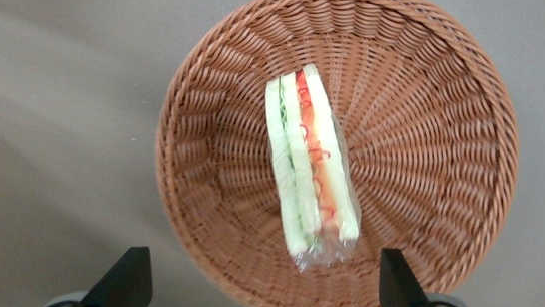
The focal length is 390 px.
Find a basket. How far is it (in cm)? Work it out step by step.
Position in the image: (435, 143)
Edge pixels: (173, 227), (499, 78)
Apparent size = √((499 - 173)² + (227 - 78)²) = 358 px
Actual size ≈ 29.1 cm
Distance = focal length × actual size / apparent size = 390 × 29.1 / 358 = 31.7 cm
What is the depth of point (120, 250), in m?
0.399
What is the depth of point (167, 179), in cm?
32.5
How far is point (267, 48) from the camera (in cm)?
34.1
